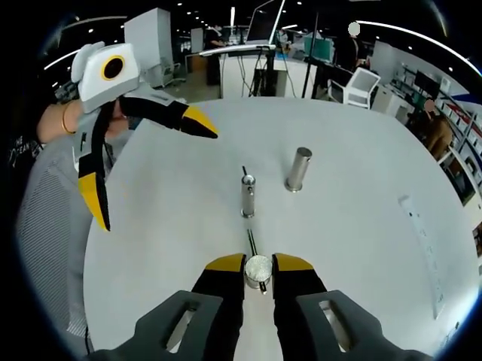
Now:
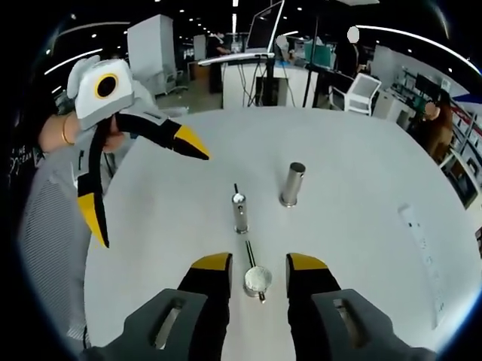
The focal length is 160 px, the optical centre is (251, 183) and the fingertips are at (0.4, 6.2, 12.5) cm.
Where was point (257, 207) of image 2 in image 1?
[263, 191]
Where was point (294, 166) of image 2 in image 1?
[301, 151]
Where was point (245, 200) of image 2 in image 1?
[254, 182]
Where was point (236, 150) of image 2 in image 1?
[240, 135]
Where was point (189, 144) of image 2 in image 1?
[198, 122]
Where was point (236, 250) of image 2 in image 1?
[243, 236]
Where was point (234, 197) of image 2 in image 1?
[244, 178]
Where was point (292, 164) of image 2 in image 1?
[299, 149]
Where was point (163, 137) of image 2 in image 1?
[170, 118]
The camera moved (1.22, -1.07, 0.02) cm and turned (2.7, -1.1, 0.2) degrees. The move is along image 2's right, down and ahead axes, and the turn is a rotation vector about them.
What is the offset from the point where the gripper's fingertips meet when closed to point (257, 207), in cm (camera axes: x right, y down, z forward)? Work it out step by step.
In image 1: (263, 191)
Lens distortion: small
Without the rotation = (263, 191) rotated by (-2.7, 1.1, -0.2) degrees = (266, 199)
Shift in x = 266 - 257 = 9 px, too small to triangulate
Depth by eye: about 21.9 cm
Right of the camera = (x - centre x) * depth / focal length = (257 - 251) * 21.9 / 160 = 0.8 cm
Down from the camera = (y - centre y) * depth / focal length = (207 - 183) * 21.9 / 160 = 3.3 cm
From the fingertips = (right, down, depth) - fingertips = (0.8, 3.3, 21.9) - (0.4, 6.2, 12.5) = (0.4, -2.9, 9.4) cm
Would the fingertips close on that exact spot? no
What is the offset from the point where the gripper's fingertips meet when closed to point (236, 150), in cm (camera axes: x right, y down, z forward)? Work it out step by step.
In image 1: (240, 135)
Lens distortion: small
Without the rotation = (240, 135) rotated by (-2.7, 1.1, -0.2) degrees = (243, 143)
Shift in x = 243 - 236 = 7 px, too small to triangulate
Depth by eye: about 30.7 cm
Right of the camera: about -3.0 cm
Down from the camera: about -6.5 cm
From the fingertips = (right, down, depth) - fingertips = (-3.0, -6.5, 30.7) - (0.4, 6.2, 12.5) = (-3.4, -12.7, 18.2) cm
Would the fingertips close on that exact spot? no
